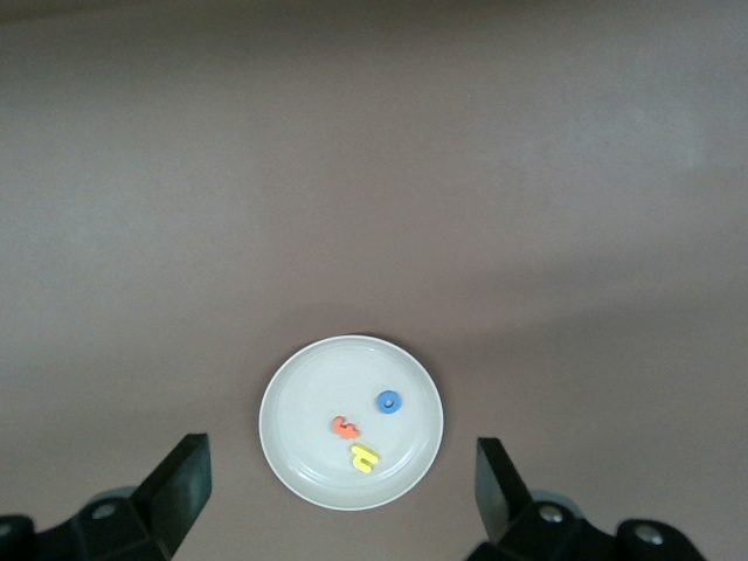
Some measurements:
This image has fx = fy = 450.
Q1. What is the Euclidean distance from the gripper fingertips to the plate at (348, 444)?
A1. 14.5 inches from the fingertips.

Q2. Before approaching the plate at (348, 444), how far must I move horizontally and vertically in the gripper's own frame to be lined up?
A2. The gripper should go 0.7 inches left and 6.4 inches down.

